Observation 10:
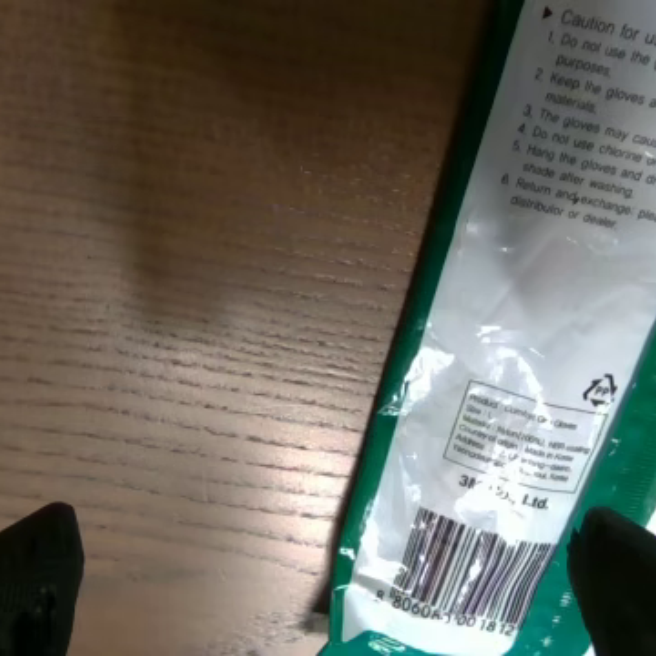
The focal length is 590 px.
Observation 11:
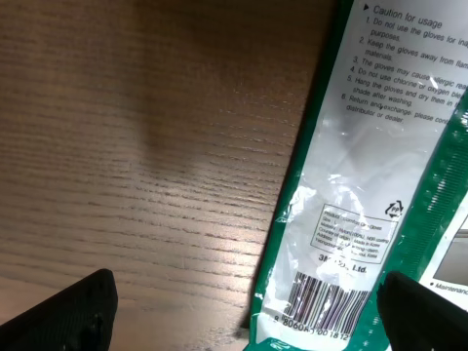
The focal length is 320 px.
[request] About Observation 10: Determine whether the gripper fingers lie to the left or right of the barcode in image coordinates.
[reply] Left
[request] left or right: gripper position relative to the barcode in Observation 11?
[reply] Left
